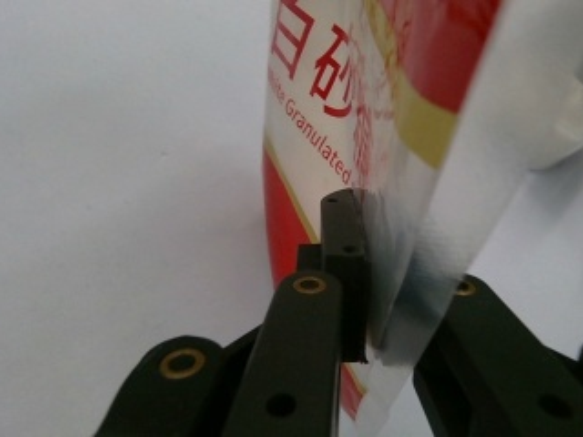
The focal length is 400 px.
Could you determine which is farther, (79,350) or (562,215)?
(562,215)

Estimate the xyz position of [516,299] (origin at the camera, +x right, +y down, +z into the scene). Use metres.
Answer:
(0.129, 0.047, 0.218)

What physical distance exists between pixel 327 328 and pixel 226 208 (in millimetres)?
143

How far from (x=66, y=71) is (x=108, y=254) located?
10.2 cm

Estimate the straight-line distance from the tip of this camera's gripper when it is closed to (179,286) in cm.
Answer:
10.1

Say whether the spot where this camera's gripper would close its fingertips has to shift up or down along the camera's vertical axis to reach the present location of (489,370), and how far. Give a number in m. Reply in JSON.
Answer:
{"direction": "down", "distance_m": 0.019}

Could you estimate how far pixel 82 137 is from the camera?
7.79 inches

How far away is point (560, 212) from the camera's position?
0.822ft

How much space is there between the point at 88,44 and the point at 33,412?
0.587 ft

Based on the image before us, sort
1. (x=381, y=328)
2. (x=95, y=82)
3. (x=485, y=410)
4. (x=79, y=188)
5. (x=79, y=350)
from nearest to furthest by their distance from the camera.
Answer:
(x=485, y=410)
(x=381, y=328)
(x=79, y=350)
(x=79, y=188)
(x=95, y=82)

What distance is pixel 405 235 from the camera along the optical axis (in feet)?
0.217

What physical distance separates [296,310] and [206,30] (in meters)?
0.222

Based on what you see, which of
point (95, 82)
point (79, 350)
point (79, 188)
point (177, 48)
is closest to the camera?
point (79, 350)

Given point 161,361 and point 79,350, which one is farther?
point 79,350

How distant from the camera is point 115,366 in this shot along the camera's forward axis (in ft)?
0.536

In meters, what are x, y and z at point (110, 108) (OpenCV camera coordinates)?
(-0.092, -0.056, 0.207)

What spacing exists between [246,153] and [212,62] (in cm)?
6.3

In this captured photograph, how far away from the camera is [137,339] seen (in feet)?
0.554

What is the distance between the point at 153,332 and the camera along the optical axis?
171 mm

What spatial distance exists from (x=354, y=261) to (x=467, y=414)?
34mm

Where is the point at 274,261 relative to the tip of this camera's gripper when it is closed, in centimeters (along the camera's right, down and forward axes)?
(-2.5, 1.8, 7.3)

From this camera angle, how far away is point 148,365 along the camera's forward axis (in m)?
0.060

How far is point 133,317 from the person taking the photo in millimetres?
172

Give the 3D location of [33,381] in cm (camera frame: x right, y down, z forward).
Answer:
(-9.7, 6.2, 15.5)

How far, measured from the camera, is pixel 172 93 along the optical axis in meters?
0.219

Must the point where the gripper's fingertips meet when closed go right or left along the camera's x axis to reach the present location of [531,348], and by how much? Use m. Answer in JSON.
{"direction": "right", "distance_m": 0.018}

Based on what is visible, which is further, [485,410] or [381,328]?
[381,328]
